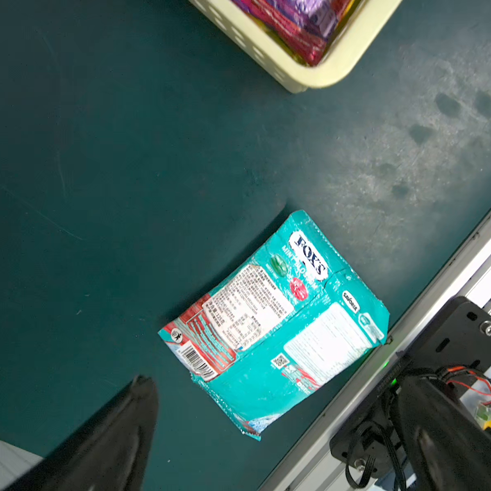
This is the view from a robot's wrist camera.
Distance from the teal packet at (293,318) to the pale yellow basket at (298,77)? Answer: Estimated: 16.1 cm.
Determine the physical width of the teal packet. Answer: It measures about 16.0 cm.
Along the viewing direction, how far away is the teal packet? Answer: Estimated at 22.0 cm.
